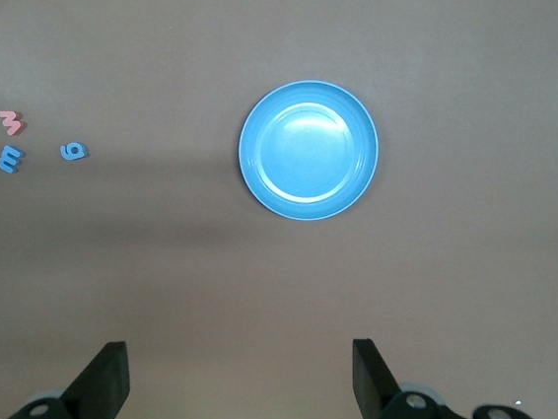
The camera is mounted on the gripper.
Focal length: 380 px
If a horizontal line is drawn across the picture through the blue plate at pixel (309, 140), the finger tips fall below it.
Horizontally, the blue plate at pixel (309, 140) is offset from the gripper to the right.
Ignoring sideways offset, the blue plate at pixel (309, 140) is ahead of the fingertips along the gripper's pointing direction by 40cm.
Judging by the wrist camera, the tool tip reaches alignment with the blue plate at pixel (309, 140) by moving up.
